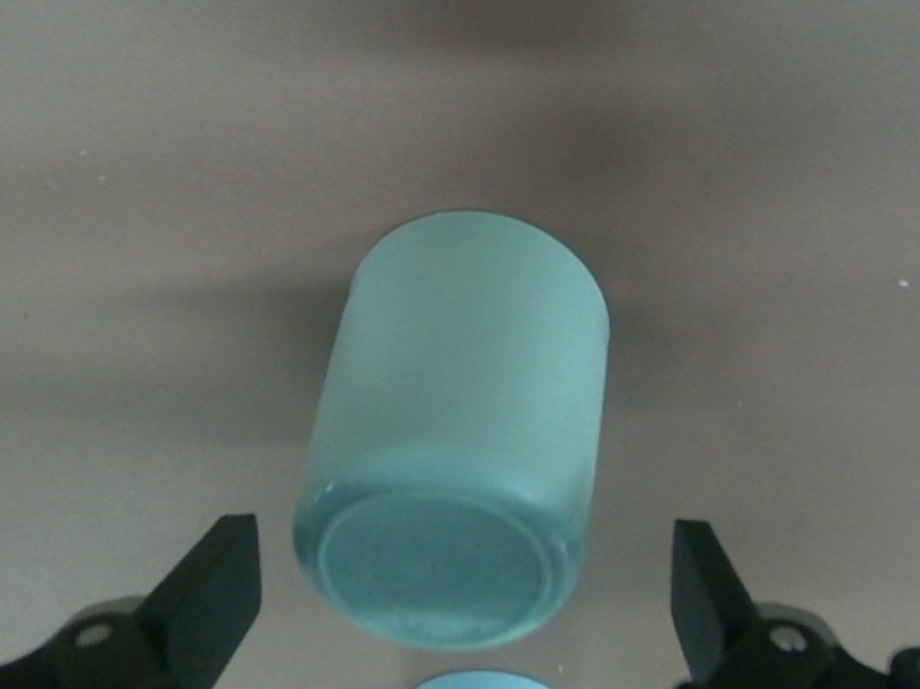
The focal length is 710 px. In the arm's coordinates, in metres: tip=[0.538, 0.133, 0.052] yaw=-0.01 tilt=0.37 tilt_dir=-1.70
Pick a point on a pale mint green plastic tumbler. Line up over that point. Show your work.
Pale mint green plastic tumbler: at (440, 523)
Spot straight below the gripper: (473, 535)
Gap right in the picture ≈ -0.002 m
Gap up in the picture ≈ 0.032 m
Picture right, in the arm's axes = (cos(yaw), sin(yaw)) = (cos(-0.01), sin(-0.01)) = (1.000, -0.010)
Picture up, in the arm's axes = (-sin(yaw), cos(yaw)) = (0.010, 1.000)
Move = gap right × picture right + gap up × picture up = -0.002 × (1.000, -0.010) + 0.032 × (0.010, 1.000) = (-0.002, 0.032) m
New position = tip + move = (0.538, 0.133) + (-0.002, 0.032) = (0.536, 0.165) m
Length of the move = √((-0.002)² + 0.032²) = 0.032 m
Lined up before moving (within 0.02 m)? 0.032 ≥ 0.02, so no
